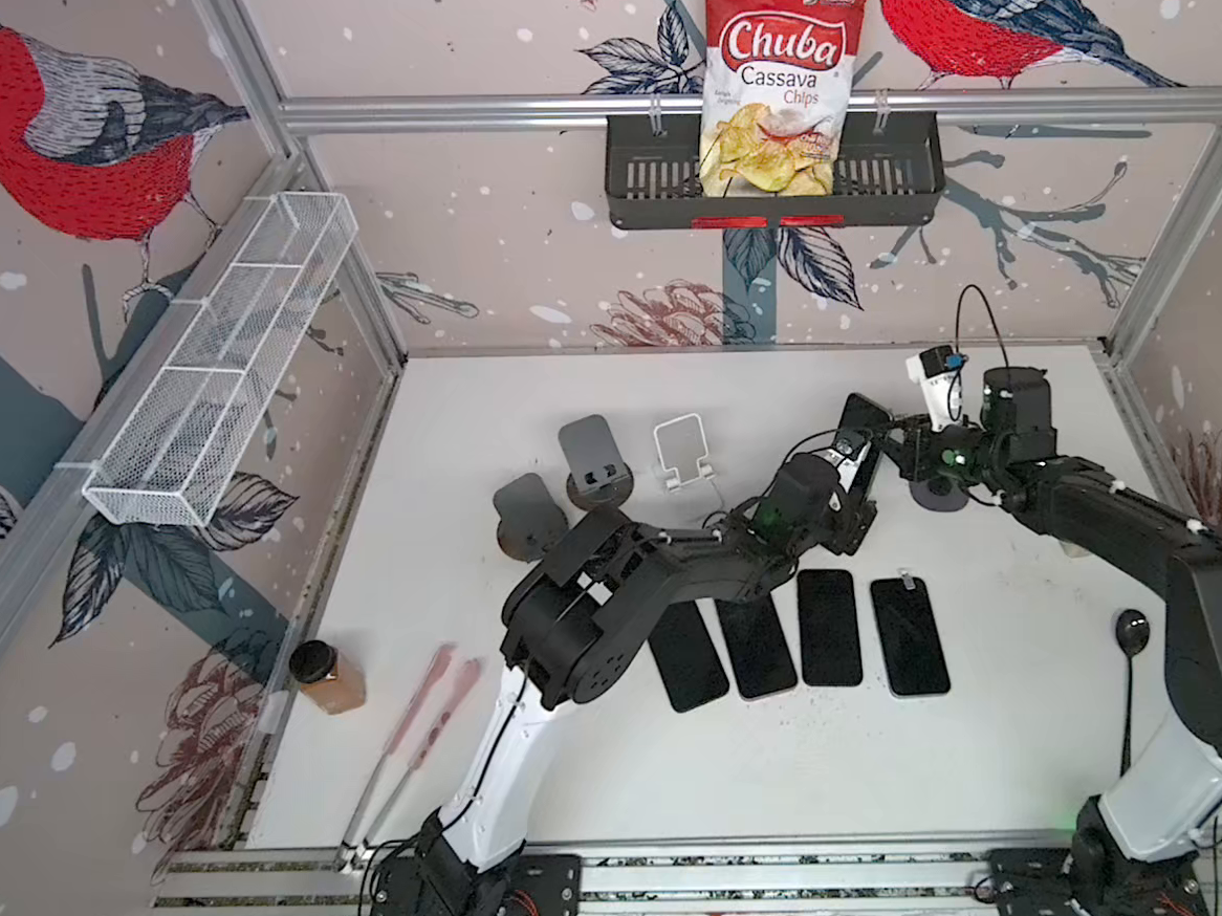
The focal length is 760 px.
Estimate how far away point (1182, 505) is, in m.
1.10
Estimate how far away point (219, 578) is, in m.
0.86
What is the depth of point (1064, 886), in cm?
74.5
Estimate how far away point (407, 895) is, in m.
0.74
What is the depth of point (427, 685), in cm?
86.7
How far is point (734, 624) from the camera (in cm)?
93.1
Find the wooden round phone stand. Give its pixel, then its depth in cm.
(598, 475), 101.1 cm
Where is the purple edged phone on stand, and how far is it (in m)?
(761, 661), 0.902 m
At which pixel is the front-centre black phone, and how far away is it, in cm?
(904, 616), 94.3 cm
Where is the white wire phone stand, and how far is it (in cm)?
(681, 444), 99.7 cm
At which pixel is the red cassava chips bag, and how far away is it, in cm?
(770, 126), 87.9 cm
